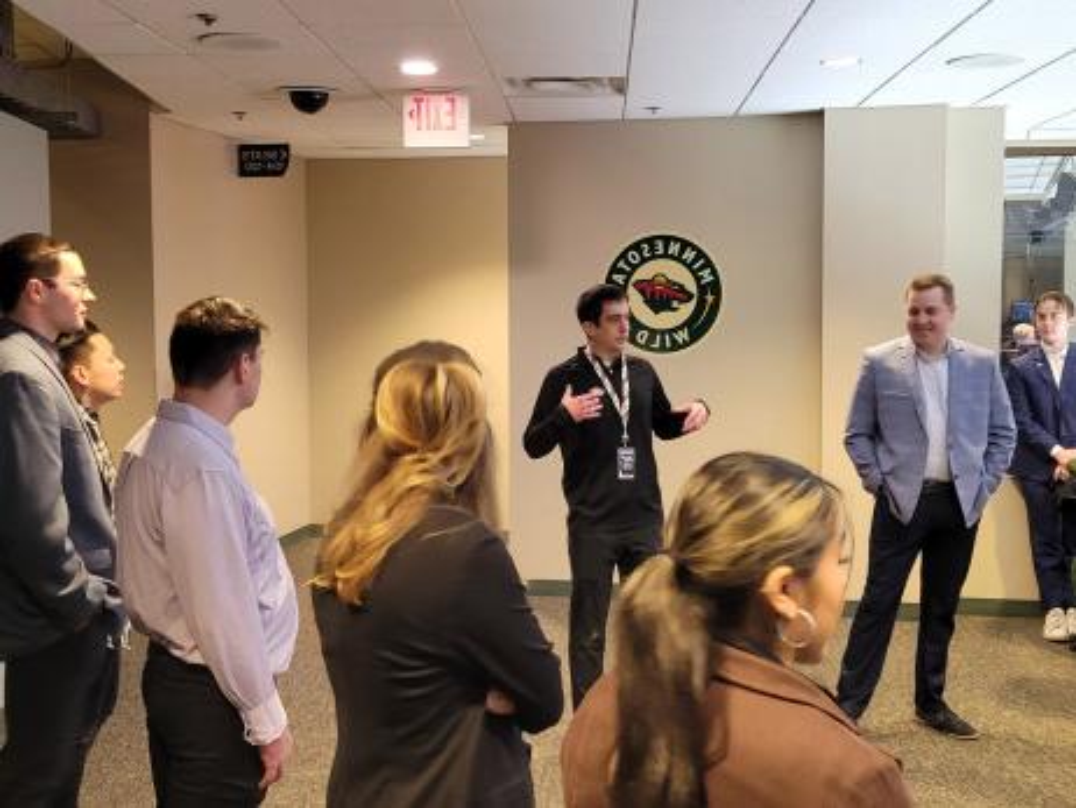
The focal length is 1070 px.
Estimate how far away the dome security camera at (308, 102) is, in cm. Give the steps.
Edge pixels: (287, 96), (330, 98)
Physical size ≈ 21.6 cm
Size in pixels = √((330 − 287)² + (98 − 96)²) = 43 px
Depth = focal length × physical size ÷ size in pixels = 1070 × 21.6 ÷ 43 = 537.5 cm
